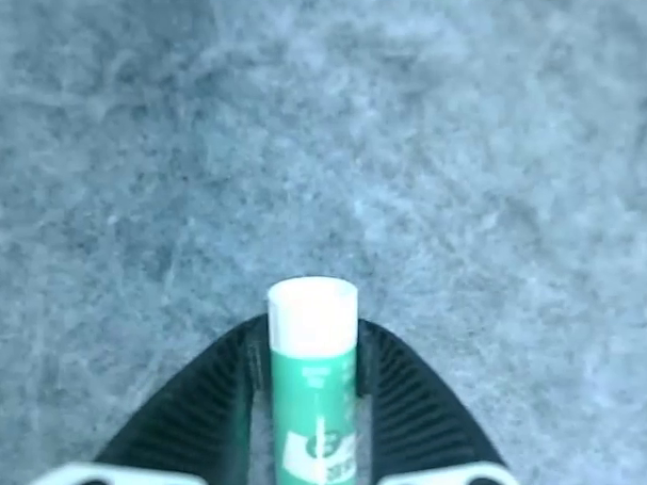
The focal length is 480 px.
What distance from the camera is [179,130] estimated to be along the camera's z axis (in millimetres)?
127

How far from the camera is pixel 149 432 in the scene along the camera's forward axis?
0.088m

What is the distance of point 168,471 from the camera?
0.081 metres

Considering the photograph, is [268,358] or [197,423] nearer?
[197,423]

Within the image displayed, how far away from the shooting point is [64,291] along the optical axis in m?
0.135

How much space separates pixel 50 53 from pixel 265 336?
0.088 metres

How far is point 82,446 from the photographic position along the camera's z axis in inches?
5.71

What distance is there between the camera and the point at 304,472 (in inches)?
4.57

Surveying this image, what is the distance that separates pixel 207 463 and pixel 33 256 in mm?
83

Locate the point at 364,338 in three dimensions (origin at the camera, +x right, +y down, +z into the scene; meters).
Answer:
(0.010, 0.024, 0.120)

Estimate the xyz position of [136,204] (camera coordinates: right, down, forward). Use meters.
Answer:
(-0.050, -0.010, 0.131)

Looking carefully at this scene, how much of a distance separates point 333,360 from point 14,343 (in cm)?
9.2

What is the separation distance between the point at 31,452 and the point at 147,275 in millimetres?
66

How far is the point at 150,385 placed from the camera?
14.1 cm

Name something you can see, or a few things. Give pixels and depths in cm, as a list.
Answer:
- glue stick [314,388]: 11.3 cm

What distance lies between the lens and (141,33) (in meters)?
0.121

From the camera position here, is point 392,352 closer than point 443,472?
No

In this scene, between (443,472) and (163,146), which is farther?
(163,146)
